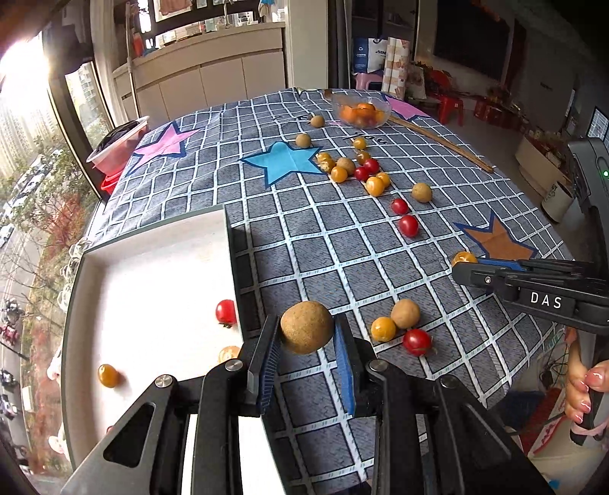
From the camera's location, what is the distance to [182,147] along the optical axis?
39.4 cm

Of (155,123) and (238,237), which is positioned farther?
(155,123)

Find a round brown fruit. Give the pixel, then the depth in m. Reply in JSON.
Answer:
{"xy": [306, 326], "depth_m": 0.106}

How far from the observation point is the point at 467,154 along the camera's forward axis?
35.9 cm

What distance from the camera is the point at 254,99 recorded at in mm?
504

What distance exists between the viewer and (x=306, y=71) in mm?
1223

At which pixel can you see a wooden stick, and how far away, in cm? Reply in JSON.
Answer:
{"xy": [442, 142], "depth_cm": 38.6}

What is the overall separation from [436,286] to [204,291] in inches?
8.76

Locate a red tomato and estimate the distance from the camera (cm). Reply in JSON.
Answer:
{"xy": [225, 312], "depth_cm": 17.6}

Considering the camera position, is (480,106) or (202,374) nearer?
(202,374)

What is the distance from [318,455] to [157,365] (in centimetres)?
15.0

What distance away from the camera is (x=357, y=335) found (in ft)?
0.60

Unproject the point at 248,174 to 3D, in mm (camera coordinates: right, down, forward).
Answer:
(-84, -124, 317)

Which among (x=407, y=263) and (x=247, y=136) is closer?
(x=407, y=263)

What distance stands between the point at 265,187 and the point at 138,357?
251 mm

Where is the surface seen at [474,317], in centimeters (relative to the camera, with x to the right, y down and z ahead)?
(16.4, 5.6, 18.1)

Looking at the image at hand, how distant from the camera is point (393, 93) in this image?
1363 mm

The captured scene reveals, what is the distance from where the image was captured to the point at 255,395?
65mm

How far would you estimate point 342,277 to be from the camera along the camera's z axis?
21.5 cm

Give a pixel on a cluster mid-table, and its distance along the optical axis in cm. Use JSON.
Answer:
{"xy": [362, 171], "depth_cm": 29.1}

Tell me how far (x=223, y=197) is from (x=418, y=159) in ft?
1.04

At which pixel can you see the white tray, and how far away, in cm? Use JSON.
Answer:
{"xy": [152, 267], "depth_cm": 22.1}
